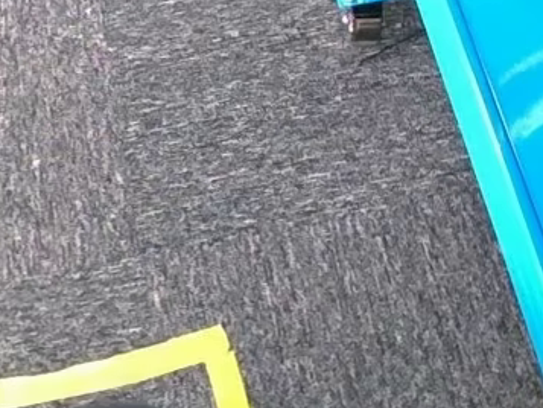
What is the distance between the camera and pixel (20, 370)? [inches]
10.0 inches, roughly.
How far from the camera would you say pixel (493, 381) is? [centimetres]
Around 25.9 centimetres.
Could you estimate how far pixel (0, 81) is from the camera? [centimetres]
Pixel (0, 81) sits about 27.6 centimetres away.
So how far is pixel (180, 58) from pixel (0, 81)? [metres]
Best guess: 0.081 metres.
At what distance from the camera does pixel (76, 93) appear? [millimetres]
Pixel (76, 93) sits about 277 millimetres away.
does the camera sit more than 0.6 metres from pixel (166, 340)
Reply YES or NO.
NO.
